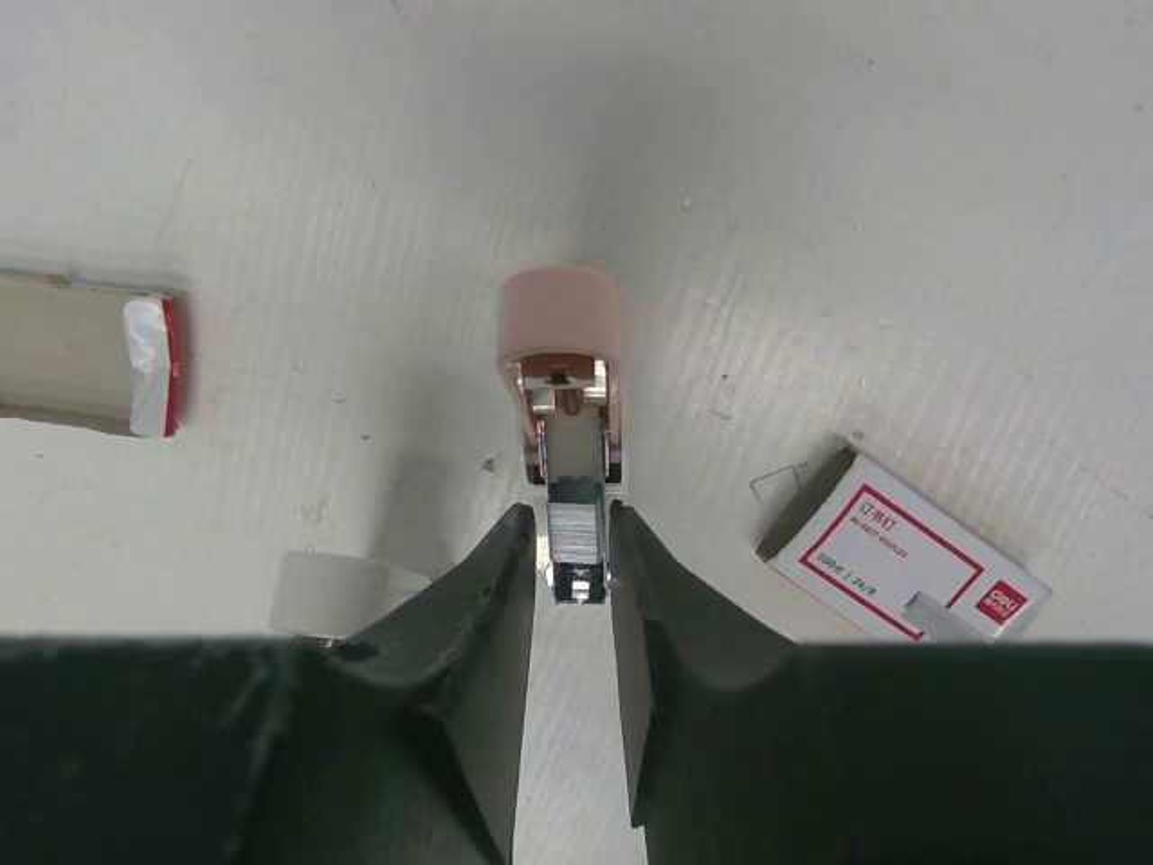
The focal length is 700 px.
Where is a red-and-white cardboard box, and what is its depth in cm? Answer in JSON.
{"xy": [867, 545], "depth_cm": 18.2}
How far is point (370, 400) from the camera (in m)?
0.19
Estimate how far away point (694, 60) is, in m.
0.17
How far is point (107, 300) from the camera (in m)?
0.18
